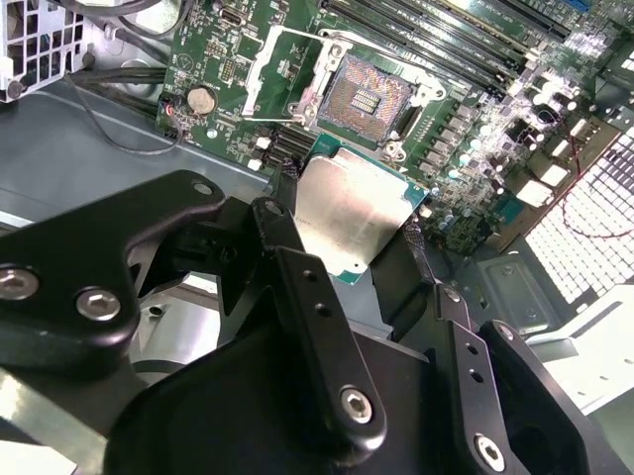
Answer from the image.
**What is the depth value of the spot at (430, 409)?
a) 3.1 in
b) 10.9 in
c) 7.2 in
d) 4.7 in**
a

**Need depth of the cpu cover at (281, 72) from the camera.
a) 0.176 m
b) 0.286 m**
b

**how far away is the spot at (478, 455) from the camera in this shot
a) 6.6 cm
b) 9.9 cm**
a

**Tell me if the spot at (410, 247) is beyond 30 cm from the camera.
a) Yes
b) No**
b

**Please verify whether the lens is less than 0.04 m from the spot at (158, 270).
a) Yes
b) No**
b

